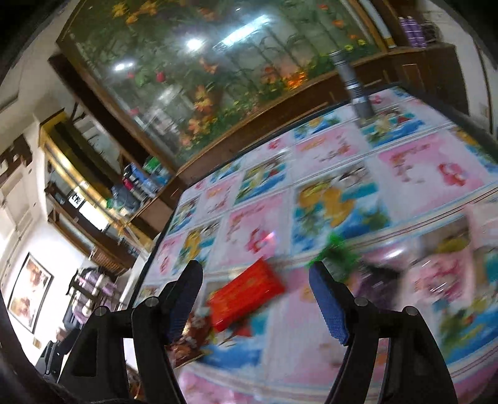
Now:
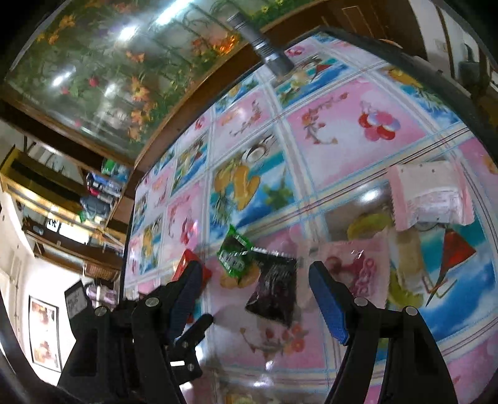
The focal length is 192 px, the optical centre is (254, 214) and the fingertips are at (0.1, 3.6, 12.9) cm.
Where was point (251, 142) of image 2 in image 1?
[342, 169]
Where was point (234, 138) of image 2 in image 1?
[320, 163]
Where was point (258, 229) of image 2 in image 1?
[358, 245]
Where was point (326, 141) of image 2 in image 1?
[414, 180]
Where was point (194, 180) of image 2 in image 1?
[270, 194]
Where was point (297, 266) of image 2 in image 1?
[399, 277]
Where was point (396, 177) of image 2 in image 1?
[470, 212]
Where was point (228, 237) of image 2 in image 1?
[327, 249]
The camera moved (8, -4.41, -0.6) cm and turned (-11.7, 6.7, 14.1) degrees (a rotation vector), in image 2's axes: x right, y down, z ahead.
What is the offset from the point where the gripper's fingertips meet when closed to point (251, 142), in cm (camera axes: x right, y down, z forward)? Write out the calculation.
In image 1: (342, 169)
Lens distortion: too large to triangulate
Depth ≈ 26.1 cm
Right of the camera ≈ -0.4 cm
Down from the camera ≈ -10.3 cm
Offset = (right, down, depth) - fingertips = (-0.4, -10.3, 26.1) - (0.1, 3.6, 12.9) = (-0.5, -13.9, 13.2) cm
Would closing now pinch that exact spot? no
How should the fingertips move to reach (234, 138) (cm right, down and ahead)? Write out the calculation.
In image 1: (320, 163)
Lens distortion: too large to triangulate
Depth ≈ 29.6 cm
Right of the camera ≈ -3.2 cm
Down from the camera ≈ -12.5 cm
Offset = (right, down, depth) - fingertips = (-3.2, -12.5, 29.6) - (0.1, 3.6, 12.9) = (-3.3, -16.1, 16.7) cm
Would closing now pinch that exact spot? no
